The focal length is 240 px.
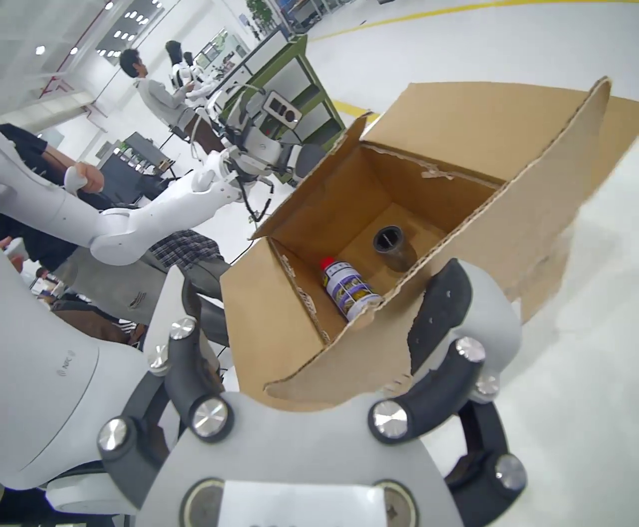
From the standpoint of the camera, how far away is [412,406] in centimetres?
6.1

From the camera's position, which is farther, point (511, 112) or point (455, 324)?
point (511, 112)

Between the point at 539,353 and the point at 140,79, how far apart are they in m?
3.086

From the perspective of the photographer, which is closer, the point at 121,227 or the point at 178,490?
the point at 178,490

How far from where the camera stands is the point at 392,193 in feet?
1.487

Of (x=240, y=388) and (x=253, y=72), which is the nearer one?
(x=240, y=388)

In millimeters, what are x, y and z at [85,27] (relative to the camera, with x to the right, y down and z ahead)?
(-4138, -4263, 3879)

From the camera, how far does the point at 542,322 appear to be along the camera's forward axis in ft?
0.868

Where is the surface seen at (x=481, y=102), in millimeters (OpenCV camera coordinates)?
(207, -183, 266)

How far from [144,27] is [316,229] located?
21.942 feet

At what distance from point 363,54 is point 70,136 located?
229.88 inches

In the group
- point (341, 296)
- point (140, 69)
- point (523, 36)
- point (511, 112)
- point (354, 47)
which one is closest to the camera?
point (511, 112)

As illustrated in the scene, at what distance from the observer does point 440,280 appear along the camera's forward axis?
9.4 centimetres

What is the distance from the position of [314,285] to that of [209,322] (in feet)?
2.393

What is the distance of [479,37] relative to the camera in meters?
1.645

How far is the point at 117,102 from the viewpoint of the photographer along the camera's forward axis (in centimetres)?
465.1

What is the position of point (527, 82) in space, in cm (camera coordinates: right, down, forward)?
(122.8, -96.8, 118.6)

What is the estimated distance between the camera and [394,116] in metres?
0.368

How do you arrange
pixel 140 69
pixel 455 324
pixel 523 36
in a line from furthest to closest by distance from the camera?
pixel 140 69 → pixel 523 36 → pixel 455 324

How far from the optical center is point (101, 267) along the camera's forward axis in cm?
70.4

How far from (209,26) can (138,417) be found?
666.7cm

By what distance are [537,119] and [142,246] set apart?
0.698 metres

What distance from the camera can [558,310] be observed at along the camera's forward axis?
259 millimetres
